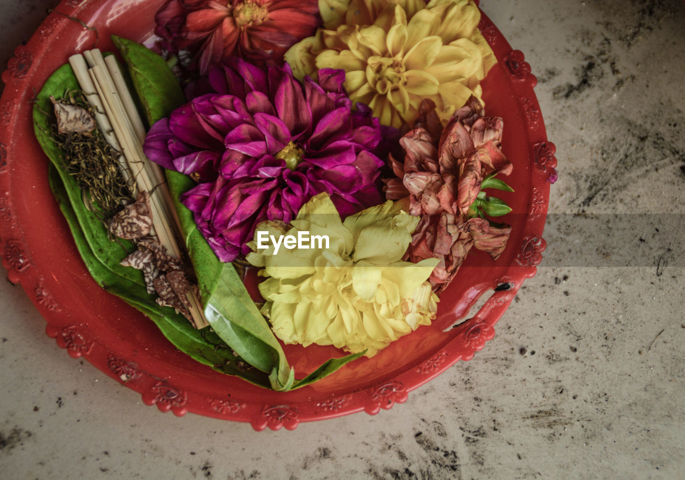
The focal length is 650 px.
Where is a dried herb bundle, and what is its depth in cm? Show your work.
Location: (90, 155)
Opposite edges: (63, 95), (114, 213)
Size in the image = sqrt((114 - 63)^2 + (213 - 95)^2) = 129 px
Real size ≈ 5.0 cm
Distance from the camera = focal length * real size / size in the image = 650 * 5.0 / 129 = 25.2 cm
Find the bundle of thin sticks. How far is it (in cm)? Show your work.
Location: (131, 147)
Opposite edges: (88, 51), (207, 324)
Size in the image = sqrt((207 - 88)^2 + (324 - 51)^2) = 298 px
Real size ≈ 11.9 cm
Distance from the camera = focal length * real size / size in the image = 650 * 11.9 / 298 = 26.0 cm
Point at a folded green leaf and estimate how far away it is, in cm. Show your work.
Location: (210, 269)
Opposite edges: (59, 70), (259, 385)
Size in the image = sqrt((259 - 59)^2 + (385 - 70)^2) = 373 px
Real size ≈ 14.7 cm
Distance from the camera = focal length * real size / size in the image = 650 * 14.7 / 373 = 25.6 cm
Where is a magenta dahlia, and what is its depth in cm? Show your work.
Location: (267, 151)
Opposite edges: (150, 159), (380, 138)
Size in the image = sqrt((380 - 150)^2 + (159 - 138)^2) = 231 px
Real size ≈ 8.4 cm
Distance from the camera = focal length * real size / size in the image = 650 * 8.4 / 231 = 23.6 cm
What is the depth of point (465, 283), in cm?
27.5
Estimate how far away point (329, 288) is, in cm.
23.9
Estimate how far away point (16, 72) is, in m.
0.255
